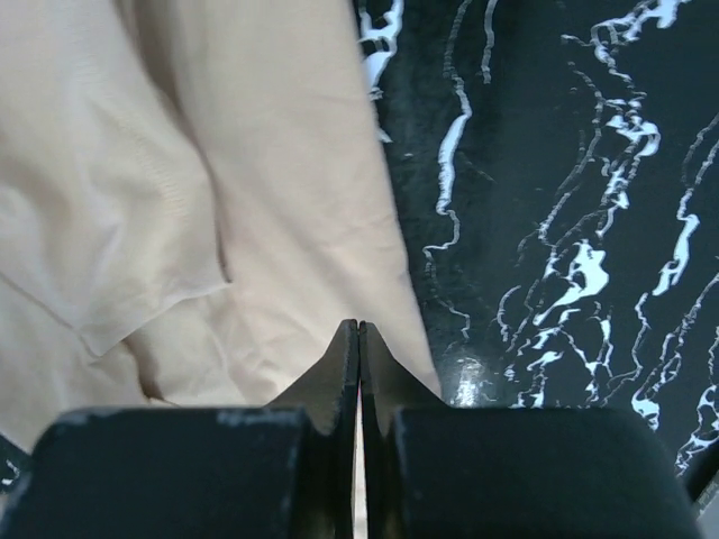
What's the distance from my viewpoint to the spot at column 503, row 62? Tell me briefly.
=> Depth: 18.9 centimetres.
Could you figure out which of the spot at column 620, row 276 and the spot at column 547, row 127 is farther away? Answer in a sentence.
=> The spot at column 620, row 276 is further.
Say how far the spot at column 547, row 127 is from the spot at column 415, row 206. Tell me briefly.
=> Somewhere around 7.2 centimetres.
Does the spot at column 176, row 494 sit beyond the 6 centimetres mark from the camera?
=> Nope
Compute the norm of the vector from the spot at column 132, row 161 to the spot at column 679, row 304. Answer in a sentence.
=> I get 31.6 centimetres.
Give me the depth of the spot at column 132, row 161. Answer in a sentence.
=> Its depth is about 19.6 centimetres.
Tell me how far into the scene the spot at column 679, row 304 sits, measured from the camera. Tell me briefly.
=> 26.9 centimetres.
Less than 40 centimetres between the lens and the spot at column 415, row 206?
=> Yep
